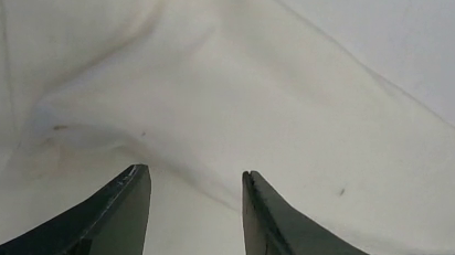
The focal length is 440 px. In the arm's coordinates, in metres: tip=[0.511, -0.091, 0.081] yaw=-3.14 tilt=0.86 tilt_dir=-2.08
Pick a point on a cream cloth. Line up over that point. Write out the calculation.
Cream cloth: pixel (74, 49)
Where the gripper would land: (135, 146)
Offset right in the picture ≈ -0.027 m
Offset up in the picture ≈ 0.044 m
Picture right, in the arm's axes = (cos(yaw), sin(yaw)) = (cos(-3.14), sin(-3.14)) = (-1.000, -0.002)
Picture up, in the arm's axes = (-sin(yaw), cos(yaw)) = (0.002, -1.000)
Move = offset right * picture right + offset up * picture up = -0.027 * (-1.000, -0.002) + 0.044 * (0.002, -1.000) = (0.027, -0.044) m
Goal = tip + move = (0.511, -0.091) + (0.027, -0.044) = (0.538, -0.135) m
Length of the move = sqrt(0.027^2 + (-0.044)^2) = 0.052 m
Already lined up (within 0.02 m)? 0.052 >= 0.02, so no
